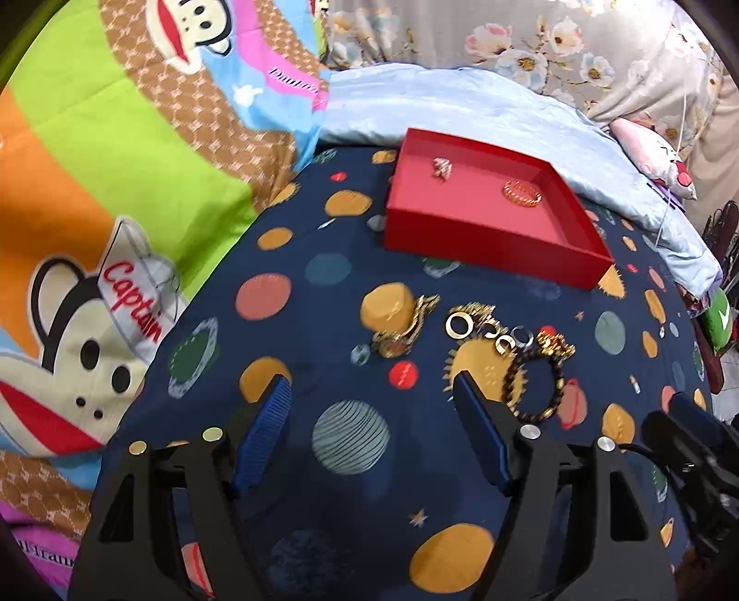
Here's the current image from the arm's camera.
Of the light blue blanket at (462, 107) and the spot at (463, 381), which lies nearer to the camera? spot at (463, 381)
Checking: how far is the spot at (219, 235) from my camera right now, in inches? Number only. 10.3
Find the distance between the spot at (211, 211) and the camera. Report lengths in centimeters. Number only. 23.7
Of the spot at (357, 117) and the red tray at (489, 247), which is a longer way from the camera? spot at (357, 117)
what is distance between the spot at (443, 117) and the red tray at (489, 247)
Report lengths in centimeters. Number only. 38.3
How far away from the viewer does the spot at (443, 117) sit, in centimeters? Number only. 45.9
